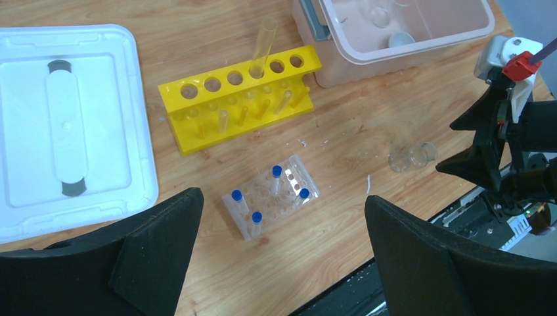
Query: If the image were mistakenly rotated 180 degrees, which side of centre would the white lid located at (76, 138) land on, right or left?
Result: right
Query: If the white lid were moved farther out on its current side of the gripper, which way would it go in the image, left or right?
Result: left
